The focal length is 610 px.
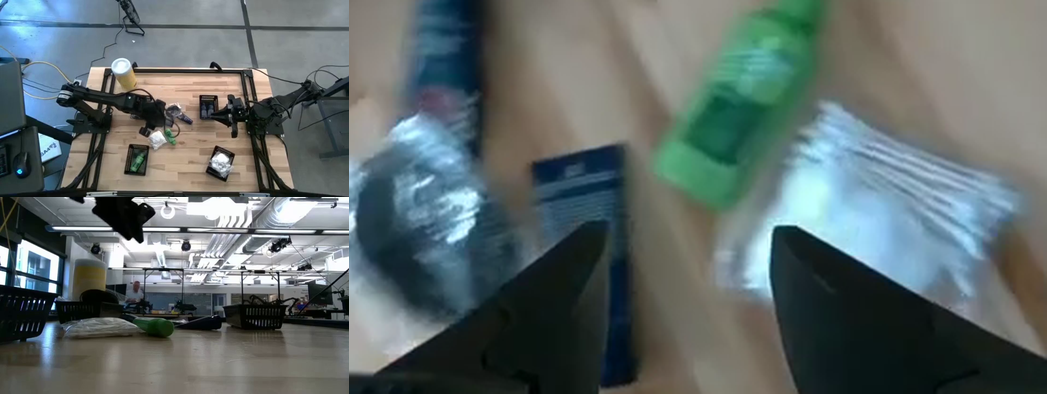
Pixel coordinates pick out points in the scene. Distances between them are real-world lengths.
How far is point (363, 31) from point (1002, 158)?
30.1 centimetres

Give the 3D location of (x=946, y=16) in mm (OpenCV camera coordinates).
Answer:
(104, -77, 265)

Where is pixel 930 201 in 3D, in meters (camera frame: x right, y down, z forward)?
(0.092, 0.001, 0.254)

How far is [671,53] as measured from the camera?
275mm

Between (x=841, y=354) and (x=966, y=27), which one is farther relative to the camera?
(x=966, y=27)

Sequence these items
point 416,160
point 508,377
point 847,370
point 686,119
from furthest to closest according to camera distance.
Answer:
point 416,160, point 686,119, point 847,370, point 508,377

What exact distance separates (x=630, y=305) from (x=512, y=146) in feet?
0.30

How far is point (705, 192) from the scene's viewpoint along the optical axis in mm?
254

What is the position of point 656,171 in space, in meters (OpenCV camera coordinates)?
(-0.019, -0.012, 0.275)

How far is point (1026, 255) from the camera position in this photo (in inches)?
10.37

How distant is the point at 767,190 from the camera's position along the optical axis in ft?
0.85

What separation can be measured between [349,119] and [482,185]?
83 millimetres

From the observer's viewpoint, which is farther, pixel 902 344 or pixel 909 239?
pixel 909 239

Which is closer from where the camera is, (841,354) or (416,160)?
(841,354)

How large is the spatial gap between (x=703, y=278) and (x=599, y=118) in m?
0.09

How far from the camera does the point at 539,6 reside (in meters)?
0.28

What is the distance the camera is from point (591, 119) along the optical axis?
278 millimetres

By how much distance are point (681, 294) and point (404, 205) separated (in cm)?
13.3

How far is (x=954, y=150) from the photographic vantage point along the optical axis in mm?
265

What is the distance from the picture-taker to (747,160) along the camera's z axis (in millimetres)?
254

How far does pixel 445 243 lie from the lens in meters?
0.27

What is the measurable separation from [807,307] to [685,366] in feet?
0.64

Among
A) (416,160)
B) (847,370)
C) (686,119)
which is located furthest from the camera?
(416,160)
